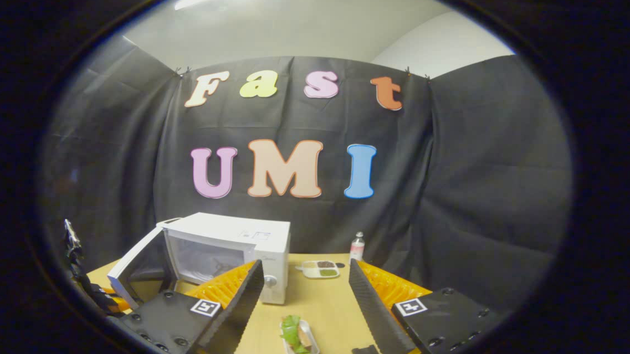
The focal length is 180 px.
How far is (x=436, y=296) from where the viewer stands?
59 mm

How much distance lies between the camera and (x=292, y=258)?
778 mm

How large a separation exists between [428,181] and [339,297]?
2.630 feet

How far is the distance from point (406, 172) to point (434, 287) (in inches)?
29.56

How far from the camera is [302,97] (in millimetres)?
870

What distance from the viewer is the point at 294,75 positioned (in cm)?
87.5

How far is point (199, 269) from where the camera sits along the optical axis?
46.4cm

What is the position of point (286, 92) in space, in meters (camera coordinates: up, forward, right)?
(0.530, 0.863, -0.150)

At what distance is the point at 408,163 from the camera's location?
860 mm

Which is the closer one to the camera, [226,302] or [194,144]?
[226,302]

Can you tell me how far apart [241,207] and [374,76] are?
115.9 cm

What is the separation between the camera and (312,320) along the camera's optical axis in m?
0.356

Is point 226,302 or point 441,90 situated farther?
point 441,90

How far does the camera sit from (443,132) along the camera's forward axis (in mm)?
764

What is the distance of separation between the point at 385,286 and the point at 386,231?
0.902 metres

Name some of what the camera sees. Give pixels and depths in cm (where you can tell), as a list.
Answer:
- sandwich tray (300, 339)
- small bottle (357, 246): 70.9 cm
- open microwave (230, 247): 41.8 cm
- divided food tray (319, 270): 66.3 cm

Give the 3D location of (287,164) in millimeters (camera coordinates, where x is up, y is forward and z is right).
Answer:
(68, 851, -134)

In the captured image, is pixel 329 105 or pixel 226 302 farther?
pixel 329 105
